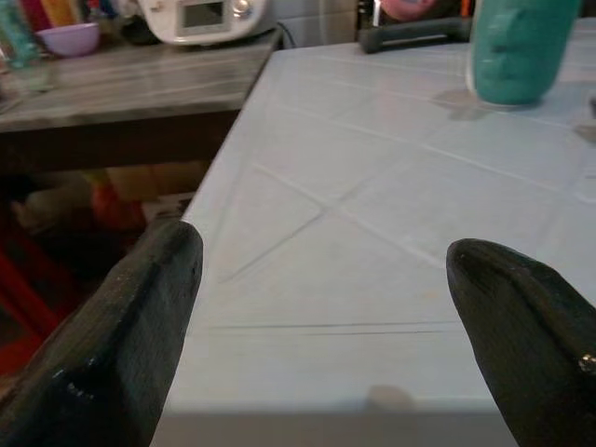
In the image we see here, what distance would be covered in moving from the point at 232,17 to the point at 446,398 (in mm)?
809

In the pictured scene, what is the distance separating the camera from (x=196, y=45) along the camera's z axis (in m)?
0.835

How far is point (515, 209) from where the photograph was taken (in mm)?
216

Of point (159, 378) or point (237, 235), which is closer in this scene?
point (159, 378)

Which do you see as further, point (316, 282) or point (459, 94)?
point (459, 94)

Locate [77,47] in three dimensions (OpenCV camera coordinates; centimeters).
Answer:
(-53.2, -41.6, 88.2)

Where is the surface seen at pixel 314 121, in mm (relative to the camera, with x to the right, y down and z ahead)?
(11, -101, 371)

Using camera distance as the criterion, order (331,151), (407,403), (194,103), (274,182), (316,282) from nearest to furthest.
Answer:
(407,403) → (316,282) → (274,182) → (331,151) → (194,103)

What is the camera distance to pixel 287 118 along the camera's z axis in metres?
0.388

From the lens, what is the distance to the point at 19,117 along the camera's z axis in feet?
1.649

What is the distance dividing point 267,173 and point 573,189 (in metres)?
0.199

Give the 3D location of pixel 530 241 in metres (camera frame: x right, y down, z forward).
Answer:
(0.116, 0.009, 0.191)

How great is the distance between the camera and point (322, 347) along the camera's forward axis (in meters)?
0.152

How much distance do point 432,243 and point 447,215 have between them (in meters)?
0.029

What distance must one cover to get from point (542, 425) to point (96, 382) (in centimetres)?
7.3

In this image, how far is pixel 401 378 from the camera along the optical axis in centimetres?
13.7

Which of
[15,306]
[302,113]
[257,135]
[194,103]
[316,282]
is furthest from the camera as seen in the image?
[15,306]

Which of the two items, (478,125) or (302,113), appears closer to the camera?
(478,125)

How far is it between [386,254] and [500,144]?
0.529 ft

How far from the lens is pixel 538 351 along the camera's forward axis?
65mm

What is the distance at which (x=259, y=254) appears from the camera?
0.205 metres

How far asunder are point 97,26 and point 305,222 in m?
0.963

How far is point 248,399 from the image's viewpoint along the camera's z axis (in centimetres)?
13.6
